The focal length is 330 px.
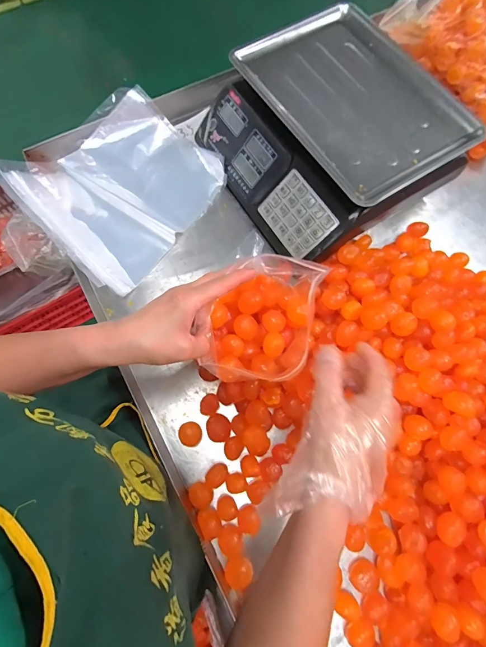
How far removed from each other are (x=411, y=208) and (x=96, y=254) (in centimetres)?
54.0

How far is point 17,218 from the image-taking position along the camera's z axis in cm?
52.5

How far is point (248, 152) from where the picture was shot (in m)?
0.546

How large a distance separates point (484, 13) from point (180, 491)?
2.804ft

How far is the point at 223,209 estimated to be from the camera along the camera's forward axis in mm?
581

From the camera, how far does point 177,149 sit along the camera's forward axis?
0.611 m

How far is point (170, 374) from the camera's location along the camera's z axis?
49.4 cm

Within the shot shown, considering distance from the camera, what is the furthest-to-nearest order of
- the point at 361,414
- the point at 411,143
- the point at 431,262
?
the point at 431,262 > the point at 411,143 > the point at 361,414

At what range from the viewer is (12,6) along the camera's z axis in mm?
1933

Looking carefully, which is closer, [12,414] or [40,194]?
[12,414]

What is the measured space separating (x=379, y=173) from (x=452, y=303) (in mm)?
216

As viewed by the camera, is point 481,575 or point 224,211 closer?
point 481,575

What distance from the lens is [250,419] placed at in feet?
1.441

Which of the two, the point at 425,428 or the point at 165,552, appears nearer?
the point at 165,552

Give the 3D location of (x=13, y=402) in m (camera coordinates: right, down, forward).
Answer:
(-0.177, 0.061, 0.252)

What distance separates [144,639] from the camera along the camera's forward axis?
0.196 m

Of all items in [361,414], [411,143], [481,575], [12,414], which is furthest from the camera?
[411,143]

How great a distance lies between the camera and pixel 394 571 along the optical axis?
15.54 inches

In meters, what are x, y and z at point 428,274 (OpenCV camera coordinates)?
(0.293, -0.078, 0.533)

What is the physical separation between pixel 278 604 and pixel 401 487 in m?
0.244

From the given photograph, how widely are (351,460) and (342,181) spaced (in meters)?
0.368

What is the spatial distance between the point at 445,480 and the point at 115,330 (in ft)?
1.399

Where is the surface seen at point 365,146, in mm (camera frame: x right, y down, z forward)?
(176, -256, 489)
